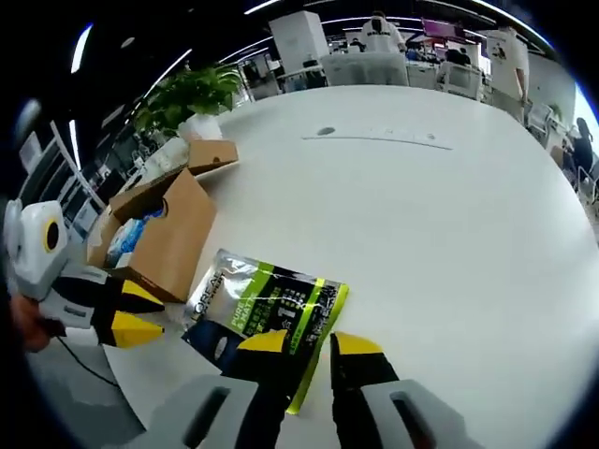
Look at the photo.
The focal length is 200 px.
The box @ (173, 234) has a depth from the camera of 19 centimetres.
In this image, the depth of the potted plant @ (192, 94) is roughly 39 centimetres.
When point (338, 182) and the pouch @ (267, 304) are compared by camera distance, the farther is point (338, 182).
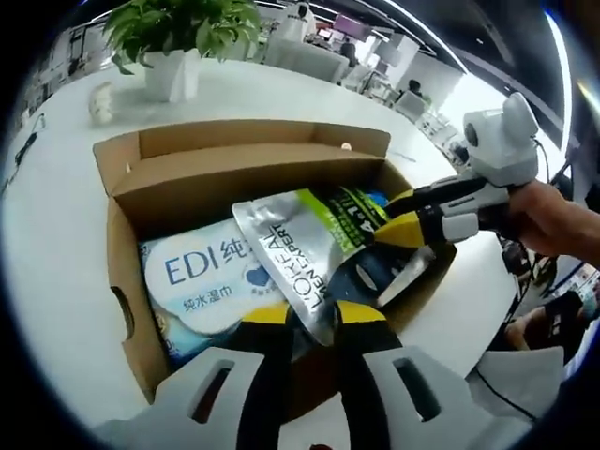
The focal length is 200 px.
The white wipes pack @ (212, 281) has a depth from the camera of 11 centimetres.
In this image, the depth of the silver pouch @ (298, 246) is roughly 14 centimetres.
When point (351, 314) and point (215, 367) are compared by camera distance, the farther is point (351, 314).
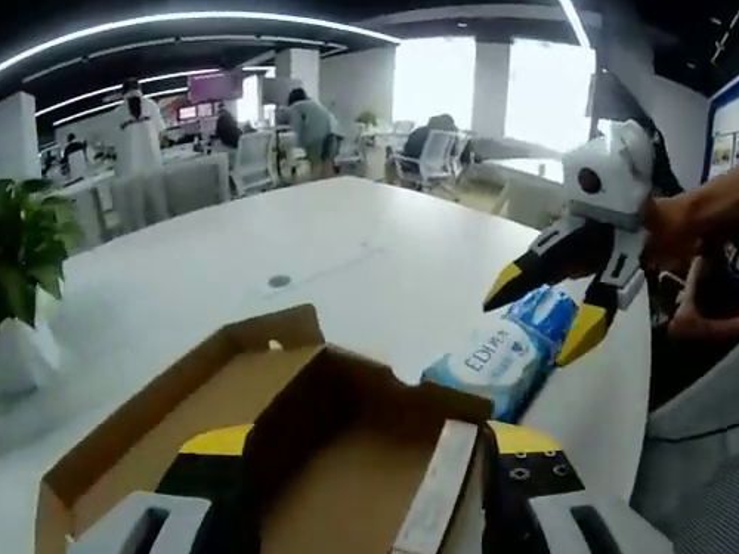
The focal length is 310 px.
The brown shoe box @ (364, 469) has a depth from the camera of 24 centimetres.
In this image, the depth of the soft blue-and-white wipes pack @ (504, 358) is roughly 29 centimetres.
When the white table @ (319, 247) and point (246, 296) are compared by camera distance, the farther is the white table @ (319, 247).
